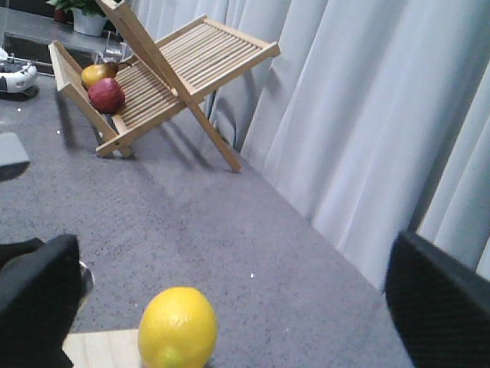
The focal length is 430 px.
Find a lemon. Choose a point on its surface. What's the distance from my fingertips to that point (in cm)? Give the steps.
Where the fingertips would meet: pixel (244, 262), depth ≈ 11.7 cm
Lemon: pixel (178, 325), depth ≈ 34.0 cm
Forward = object depth - fingertip depth = 34.0 - 11.7 = 22.3 cm
Right of the fingertips ≈ -5.0 cm
Down from the fingertips ≈ 10.9 cm
Total distance = √(forward² + right² + down²) = √(22.3² + (-5.0)² + 10.9²) = 25.3 cm
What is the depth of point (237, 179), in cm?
88.3
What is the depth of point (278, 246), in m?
0.675
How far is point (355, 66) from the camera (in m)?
0.750
